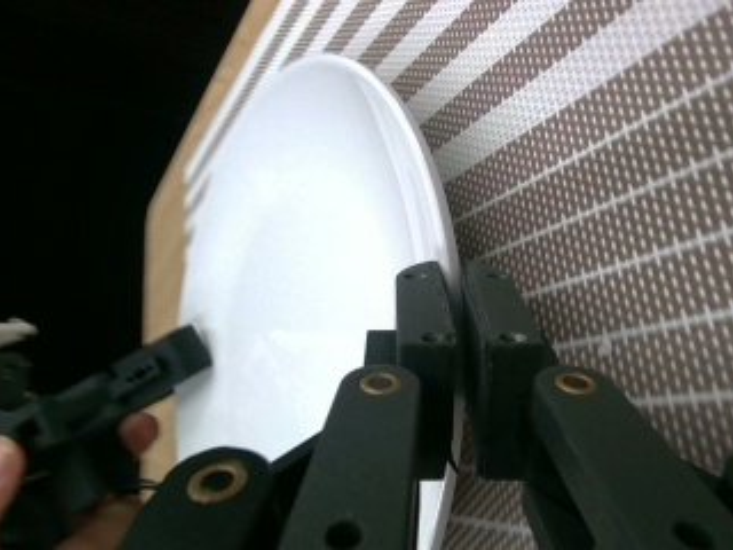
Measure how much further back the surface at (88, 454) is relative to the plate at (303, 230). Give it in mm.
40 mm.
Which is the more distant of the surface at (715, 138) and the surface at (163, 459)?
The surface at (163, 459).
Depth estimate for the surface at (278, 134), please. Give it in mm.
203 mm.
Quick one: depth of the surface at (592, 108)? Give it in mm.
100 mm.
